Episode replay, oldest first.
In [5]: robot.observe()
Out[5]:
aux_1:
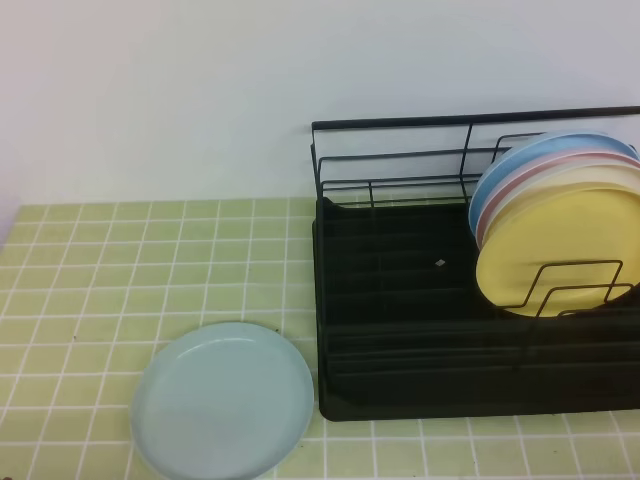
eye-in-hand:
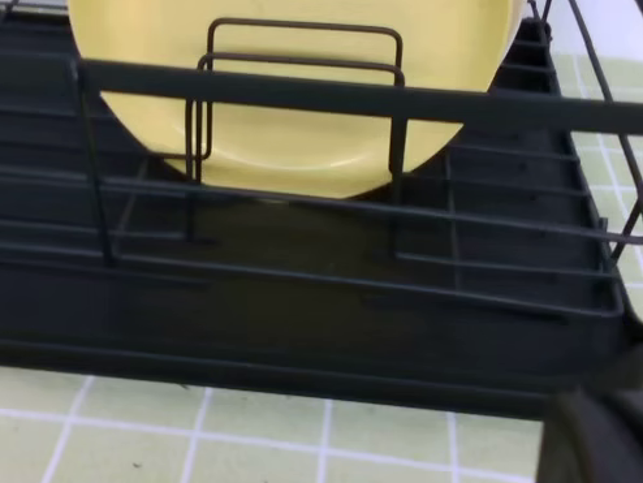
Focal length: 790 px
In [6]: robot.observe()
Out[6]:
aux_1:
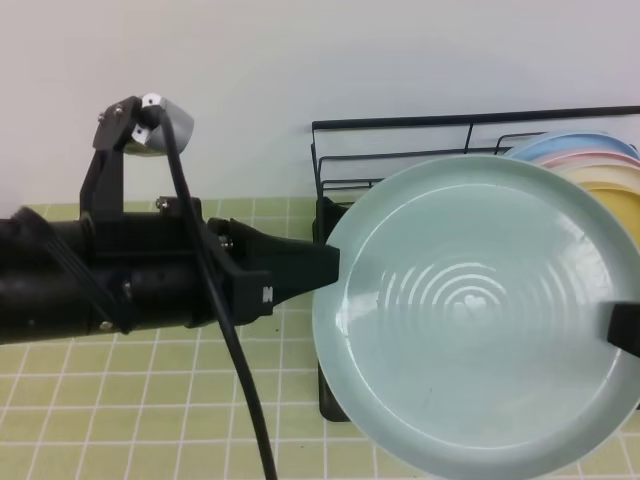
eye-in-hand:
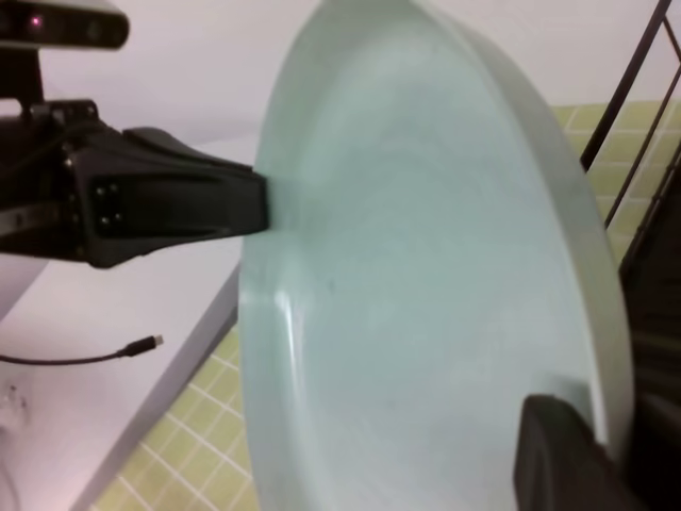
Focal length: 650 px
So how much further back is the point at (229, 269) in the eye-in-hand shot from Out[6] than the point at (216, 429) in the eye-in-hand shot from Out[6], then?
0.159 metres
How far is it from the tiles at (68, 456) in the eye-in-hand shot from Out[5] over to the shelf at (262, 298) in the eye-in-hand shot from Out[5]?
0.103 metres
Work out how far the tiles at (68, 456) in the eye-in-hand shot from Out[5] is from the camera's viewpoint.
0.278 metres
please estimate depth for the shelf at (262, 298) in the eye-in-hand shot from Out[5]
0.340 metres
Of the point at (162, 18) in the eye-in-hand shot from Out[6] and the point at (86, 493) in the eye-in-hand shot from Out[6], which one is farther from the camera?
the point at (162, 18) in the eye-in-hand shot from Out[6]
